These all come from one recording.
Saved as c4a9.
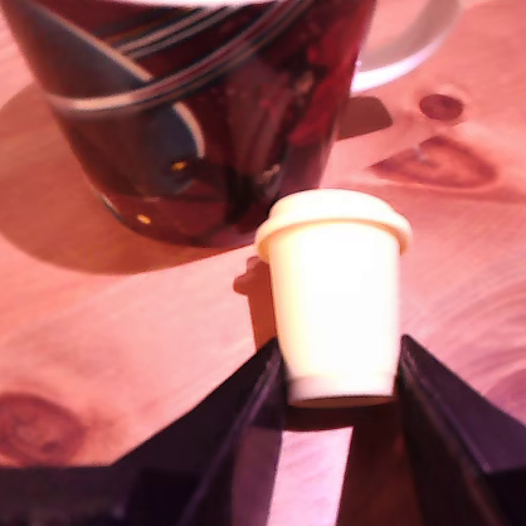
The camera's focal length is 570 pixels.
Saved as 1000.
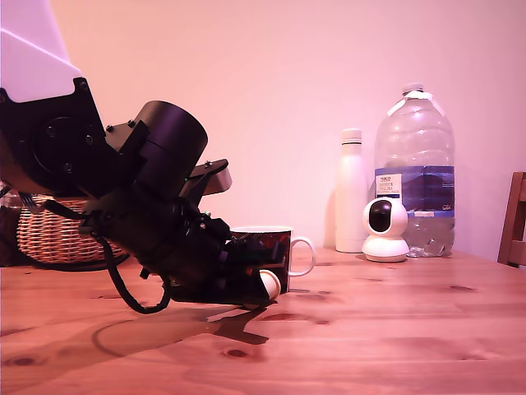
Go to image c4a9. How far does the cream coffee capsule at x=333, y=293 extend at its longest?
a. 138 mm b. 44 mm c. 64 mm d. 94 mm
b.
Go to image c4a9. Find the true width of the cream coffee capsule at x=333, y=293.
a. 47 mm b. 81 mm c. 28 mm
c.
